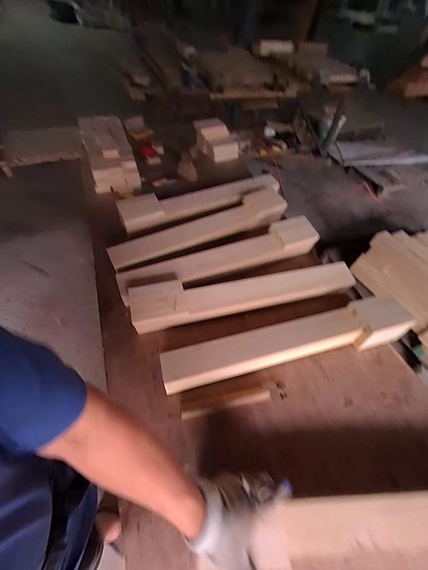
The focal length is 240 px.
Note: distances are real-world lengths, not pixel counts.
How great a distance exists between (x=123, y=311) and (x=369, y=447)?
2.561ft

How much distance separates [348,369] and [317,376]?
10.4 cm

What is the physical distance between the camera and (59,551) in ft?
1.027

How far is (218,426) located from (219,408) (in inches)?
1.83

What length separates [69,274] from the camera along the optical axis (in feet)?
6.462

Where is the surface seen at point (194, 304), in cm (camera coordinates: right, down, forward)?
(-5.6, 5.8, 71.3)

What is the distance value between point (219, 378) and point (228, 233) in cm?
56.8

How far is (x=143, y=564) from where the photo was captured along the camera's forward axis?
1.498 ft

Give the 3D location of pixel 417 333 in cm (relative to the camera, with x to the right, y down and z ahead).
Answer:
(130.0, 31.3, 156.1)

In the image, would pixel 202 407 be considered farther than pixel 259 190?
No

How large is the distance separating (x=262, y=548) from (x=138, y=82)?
2.687 metres

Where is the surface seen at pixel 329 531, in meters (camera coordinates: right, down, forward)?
(0.211, 0.450, 0.446)

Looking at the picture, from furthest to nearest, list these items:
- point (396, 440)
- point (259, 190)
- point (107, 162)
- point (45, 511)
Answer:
point (107, 162) > point (259, 190) > point (396, 440) > point (45, 511)

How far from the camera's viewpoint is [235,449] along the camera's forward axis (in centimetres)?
59.7

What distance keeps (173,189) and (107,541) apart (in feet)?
5.341

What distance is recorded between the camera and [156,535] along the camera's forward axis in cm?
48.3

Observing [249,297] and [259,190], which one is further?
[259,190]

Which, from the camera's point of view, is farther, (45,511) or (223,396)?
(223,396)

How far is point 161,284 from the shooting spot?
2.383ft

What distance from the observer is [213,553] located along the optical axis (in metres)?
0.360

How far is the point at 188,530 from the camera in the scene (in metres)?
0.345

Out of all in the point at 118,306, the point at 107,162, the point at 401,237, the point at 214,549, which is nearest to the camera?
the point at 214,549

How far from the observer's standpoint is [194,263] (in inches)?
32.38
